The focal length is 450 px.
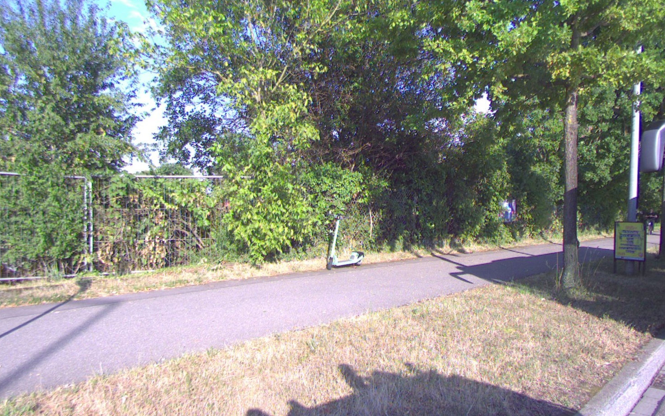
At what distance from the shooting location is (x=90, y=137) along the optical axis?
7682 mm

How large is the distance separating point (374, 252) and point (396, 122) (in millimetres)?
3250

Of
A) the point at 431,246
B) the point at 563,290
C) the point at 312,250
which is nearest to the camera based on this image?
the point at 563,290

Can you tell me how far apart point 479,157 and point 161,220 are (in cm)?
1015

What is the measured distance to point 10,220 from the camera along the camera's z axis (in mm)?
7630

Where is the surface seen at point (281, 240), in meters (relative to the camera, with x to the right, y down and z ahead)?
(-1.07, 0.66, 9.29)

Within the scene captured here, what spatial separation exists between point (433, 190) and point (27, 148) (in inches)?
423

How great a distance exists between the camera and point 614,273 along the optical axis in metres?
10.6

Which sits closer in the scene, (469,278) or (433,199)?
(469,278)

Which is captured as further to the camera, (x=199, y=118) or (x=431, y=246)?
(x=431, y=246)

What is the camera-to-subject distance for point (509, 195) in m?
16.9

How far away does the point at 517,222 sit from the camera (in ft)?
61.5

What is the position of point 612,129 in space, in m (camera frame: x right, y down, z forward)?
(8.38, -2.24, 13.85)

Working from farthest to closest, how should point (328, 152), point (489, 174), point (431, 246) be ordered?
point (489, 174), point (431, 246), point (328, 152)

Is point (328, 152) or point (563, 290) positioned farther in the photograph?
point (328, 152)

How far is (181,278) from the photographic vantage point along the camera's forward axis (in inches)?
292

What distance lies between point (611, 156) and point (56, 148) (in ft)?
49.1

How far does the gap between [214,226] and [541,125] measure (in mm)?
30690

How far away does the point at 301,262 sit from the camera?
960 cm

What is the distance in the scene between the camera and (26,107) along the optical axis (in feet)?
26.1

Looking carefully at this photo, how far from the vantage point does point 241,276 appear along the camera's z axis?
8201mm

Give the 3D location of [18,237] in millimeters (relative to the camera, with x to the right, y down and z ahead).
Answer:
(-5478, 500, 7644)

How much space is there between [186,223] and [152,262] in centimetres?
103
